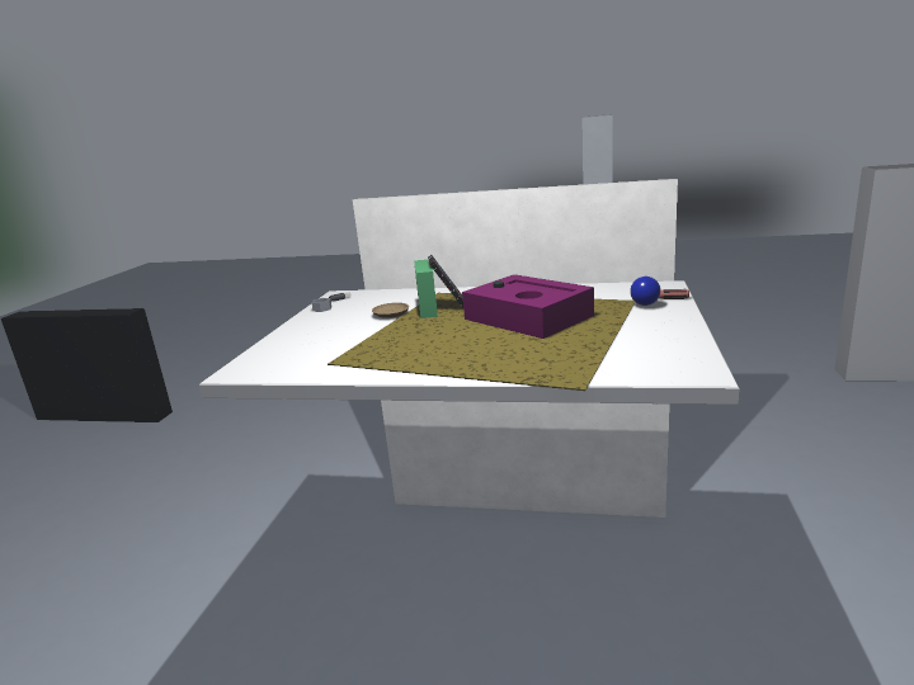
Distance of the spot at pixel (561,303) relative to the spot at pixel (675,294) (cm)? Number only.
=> 27.9
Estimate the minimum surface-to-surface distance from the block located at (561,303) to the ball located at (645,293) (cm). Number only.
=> 8.6
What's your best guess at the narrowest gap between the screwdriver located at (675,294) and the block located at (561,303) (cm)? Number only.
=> 13.9
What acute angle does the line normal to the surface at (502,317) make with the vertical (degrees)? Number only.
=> 90
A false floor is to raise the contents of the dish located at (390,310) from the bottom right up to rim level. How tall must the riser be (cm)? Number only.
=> 0.9
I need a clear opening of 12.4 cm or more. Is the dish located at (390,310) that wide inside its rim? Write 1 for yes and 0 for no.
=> 0
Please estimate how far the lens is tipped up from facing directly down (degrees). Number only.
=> 70
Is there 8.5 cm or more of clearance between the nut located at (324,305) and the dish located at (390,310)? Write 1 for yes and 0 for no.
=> 1
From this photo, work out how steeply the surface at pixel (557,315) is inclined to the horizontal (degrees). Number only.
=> 90
